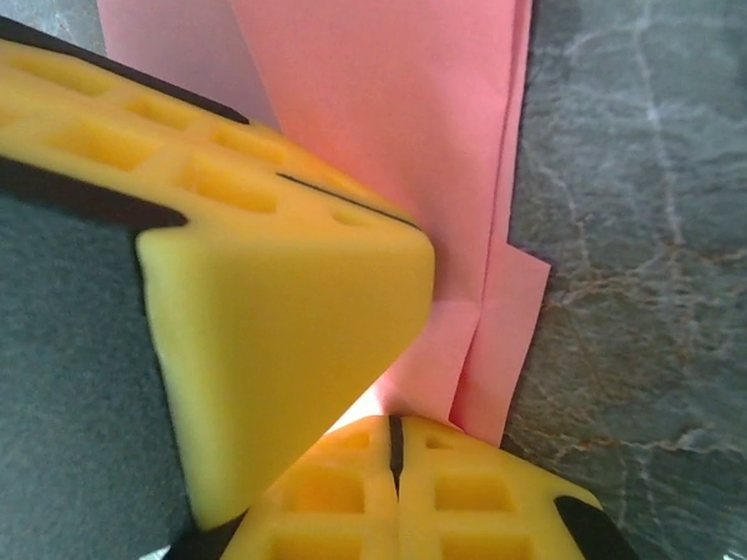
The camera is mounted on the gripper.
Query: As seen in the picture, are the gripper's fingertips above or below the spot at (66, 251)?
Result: below
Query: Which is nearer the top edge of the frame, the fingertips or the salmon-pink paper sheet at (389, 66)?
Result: the salmon-pink paper sheet at (389, 66)
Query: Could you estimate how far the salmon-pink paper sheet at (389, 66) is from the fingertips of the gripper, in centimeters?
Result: 6.7 centimeters
